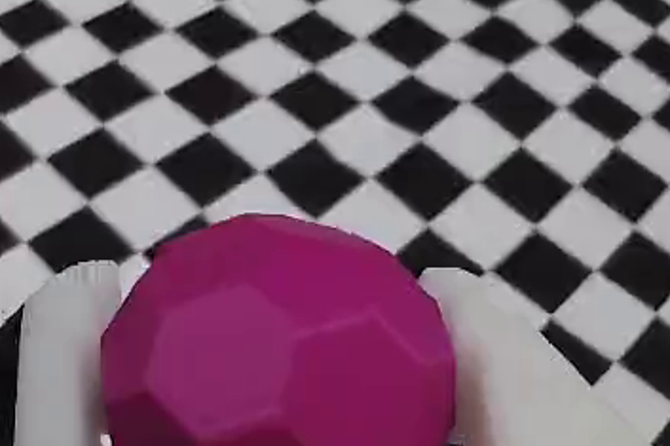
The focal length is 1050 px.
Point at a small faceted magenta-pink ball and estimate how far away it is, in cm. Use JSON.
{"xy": [279, 359], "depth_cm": 9.2}
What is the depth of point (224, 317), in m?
0.095
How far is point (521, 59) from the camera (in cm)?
31.1
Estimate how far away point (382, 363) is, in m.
0.094
